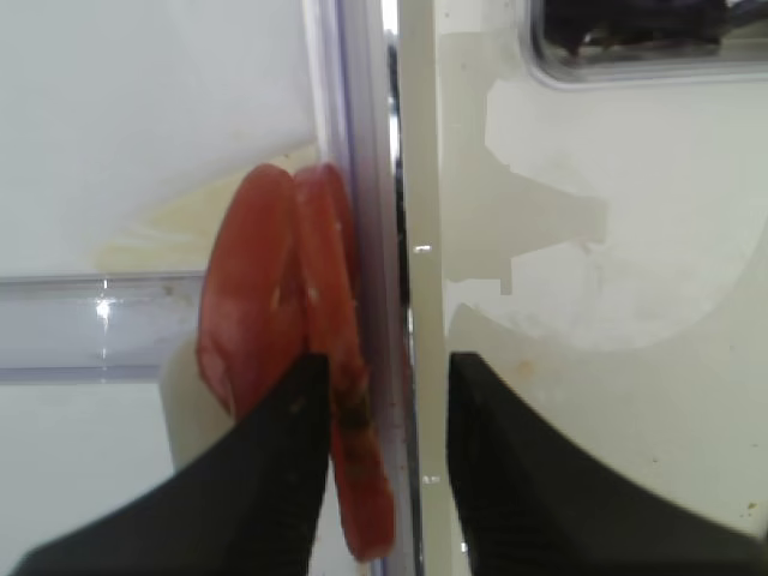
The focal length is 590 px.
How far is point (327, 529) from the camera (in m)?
0.201
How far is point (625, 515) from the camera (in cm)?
6.3
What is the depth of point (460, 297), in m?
0.170
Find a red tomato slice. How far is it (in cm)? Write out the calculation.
Location: (252, 330)
Edges: (203, 291), (304, 291)
Span in pixels = 304 − 203 = 101 px
Physical span ≈ 2.0 cm
Distance from the camera = focal length × physical span ÷ span in pixels = 590 × 2.0 ÷ 101 = 11.7 cm
